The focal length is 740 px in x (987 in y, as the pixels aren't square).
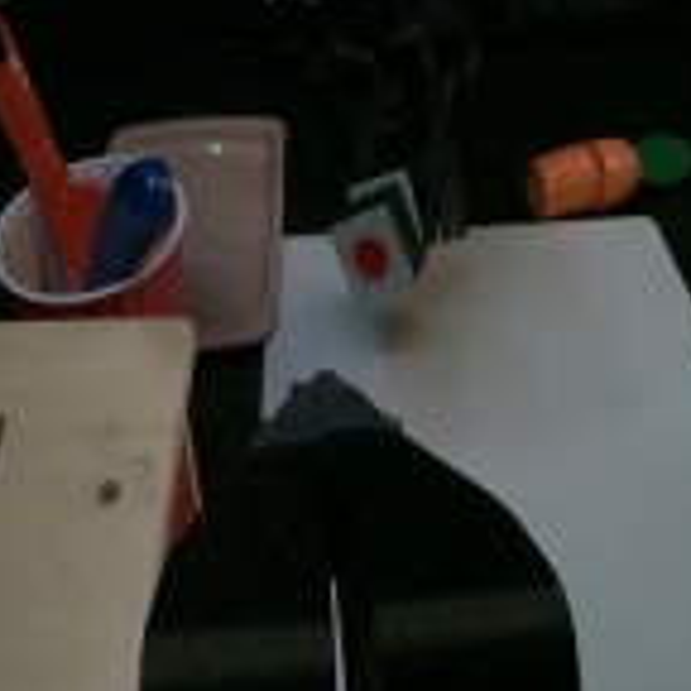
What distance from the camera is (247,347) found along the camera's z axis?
1.489 feet

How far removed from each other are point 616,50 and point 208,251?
0.405 metres

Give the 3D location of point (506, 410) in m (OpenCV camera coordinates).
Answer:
(0.089, 0.027, 0.421)

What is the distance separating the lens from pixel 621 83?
2.093 feet

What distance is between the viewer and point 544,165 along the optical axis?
1.682 feet

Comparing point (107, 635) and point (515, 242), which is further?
point (515, 242)

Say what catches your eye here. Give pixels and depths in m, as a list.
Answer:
- sushi roll (381,251): 0.376 m

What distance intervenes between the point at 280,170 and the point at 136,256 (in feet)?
0.797

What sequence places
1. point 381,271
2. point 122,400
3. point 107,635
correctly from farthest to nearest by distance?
point 381,271 → point 122,400 → point 107,635

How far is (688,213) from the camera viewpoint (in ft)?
1.724

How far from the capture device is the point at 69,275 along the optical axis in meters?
0.405

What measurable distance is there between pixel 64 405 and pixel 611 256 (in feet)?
1.176

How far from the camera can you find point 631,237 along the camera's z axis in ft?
1.671

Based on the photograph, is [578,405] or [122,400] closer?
[122,400]

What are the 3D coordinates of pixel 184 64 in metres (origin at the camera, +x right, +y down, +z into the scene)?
(-0.155, -0.203, 0.697)

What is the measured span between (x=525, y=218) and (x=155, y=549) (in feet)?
1.161

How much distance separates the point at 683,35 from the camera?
0.685m

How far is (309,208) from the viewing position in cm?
54.3
